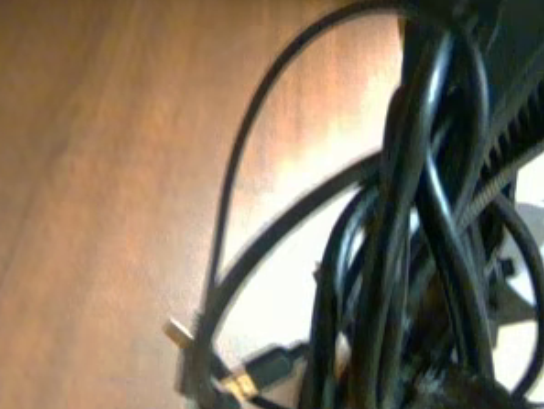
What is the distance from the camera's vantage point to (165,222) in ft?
1.845

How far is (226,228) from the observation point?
22.91 inches

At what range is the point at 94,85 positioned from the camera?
62.7 centimetres

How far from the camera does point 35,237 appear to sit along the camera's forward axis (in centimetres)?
50.9

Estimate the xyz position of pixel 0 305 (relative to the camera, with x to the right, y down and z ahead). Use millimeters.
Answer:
(-223, 83, 467)

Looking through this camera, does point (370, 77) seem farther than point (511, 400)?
Yes

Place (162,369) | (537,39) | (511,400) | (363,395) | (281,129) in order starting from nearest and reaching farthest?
(511,400) < (363,395) < (537,39) < (162,369) < (281,129)

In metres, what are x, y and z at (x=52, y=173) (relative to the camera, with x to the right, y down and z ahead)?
(-0.212, -0.030, 0.550)

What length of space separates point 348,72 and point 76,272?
0.444 metres

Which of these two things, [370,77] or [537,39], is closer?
[537,39]

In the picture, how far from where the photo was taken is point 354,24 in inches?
32.95

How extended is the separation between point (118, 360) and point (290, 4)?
0.549 metres

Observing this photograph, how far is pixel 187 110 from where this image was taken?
649 mm

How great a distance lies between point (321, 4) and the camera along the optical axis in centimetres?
84.1

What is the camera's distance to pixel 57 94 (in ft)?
1.983

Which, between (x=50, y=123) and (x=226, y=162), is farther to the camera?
(x=226, y=162)

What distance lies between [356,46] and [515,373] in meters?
0.441

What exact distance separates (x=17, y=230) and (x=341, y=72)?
0.453m

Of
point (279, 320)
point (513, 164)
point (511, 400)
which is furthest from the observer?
point (279, 320)

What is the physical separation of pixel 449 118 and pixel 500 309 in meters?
0.322

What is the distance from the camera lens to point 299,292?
0.570 m

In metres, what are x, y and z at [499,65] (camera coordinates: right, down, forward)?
(0.058, -0.036, 0.162)

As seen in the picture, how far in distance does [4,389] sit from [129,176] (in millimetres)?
229
